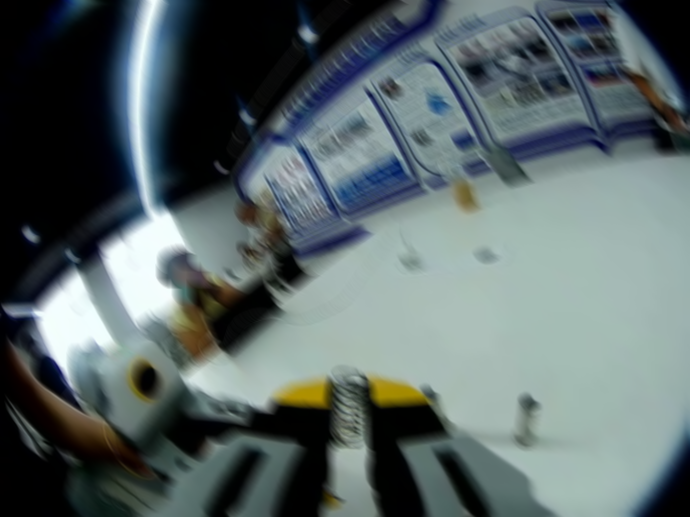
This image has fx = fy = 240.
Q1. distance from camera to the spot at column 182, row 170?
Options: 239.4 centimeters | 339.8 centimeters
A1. 339.8 centimeters

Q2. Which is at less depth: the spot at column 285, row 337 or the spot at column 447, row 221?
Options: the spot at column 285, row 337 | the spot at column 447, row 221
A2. the spot at column 285, row 337

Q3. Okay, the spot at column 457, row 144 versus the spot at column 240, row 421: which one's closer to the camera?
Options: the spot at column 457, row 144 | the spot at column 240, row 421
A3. the spot at column 240, row 421

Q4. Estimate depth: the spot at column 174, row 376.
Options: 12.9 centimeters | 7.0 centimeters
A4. 12.9 centimeters

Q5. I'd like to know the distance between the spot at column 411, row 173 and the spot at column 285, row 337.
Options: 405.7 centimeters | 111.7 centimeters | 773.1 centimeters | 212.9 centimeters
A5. 212.9 centimeters

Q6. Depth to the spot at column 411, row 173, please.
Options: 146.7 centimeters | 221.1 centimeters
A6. 221.1 centimeters

